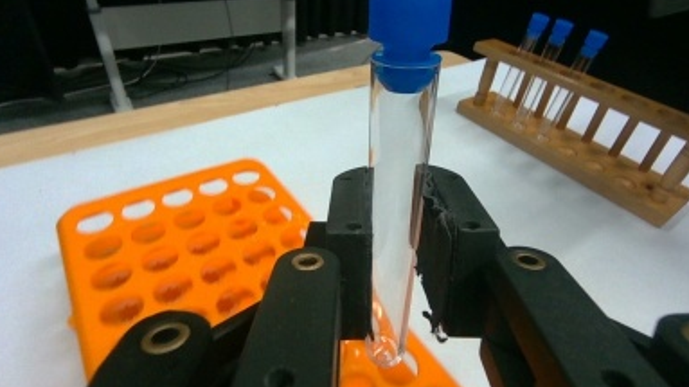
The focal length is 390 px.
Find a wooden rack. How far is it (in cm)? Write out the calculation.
Pixel: (648, 191)
Edges: (478, 93), (685, 175)
Size in pixels = √((685 - 478)² + (175 - 93)²) = 223 px
Physical size ≈ 21.5 cm
Depth = focal length · physical size / size in pixels = 390 · 21.5 / 223 = 37.6 cm
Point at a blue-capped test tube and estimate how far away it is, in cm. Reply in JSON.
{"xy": [538, 20], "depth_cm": 37.7}
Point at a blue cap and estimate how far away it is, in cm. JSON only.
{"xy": [594, 42], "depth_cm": 35.1}
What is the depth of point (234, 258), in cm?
20.7
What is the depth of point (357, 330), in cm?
8.4
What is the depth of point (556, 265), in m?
0.070
